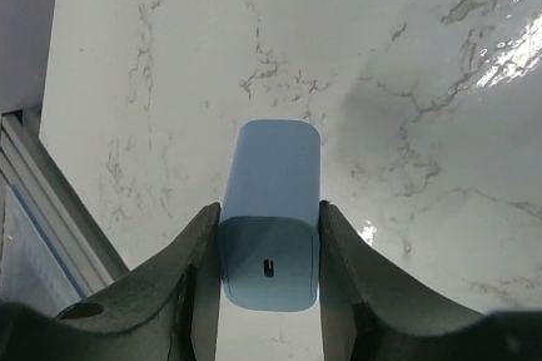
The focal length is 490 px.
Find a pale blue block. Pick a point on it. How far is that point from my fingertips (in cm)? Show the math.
Where the fingertips would meet: pixel (269, 218), depth ≈ 14.9 cm
Pale blue block: pixel (271, 193), depth ≈ 13.2 cm
Forward = object depth - fingertip depth = 13.2 - 14.9 = -1.7 cm
Right of the fingertips ≈ 0.1 cm
Down from the fingertips ≈ -0.9 cm
Distance = √(forward² + right² + down²) = √((-1.7)² + 0.1² + (-0.9)²) = 1.9 cm
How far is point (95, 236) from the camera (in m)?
0.385
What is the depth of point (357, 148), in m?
0.187
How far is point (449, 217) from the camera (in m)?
0.169
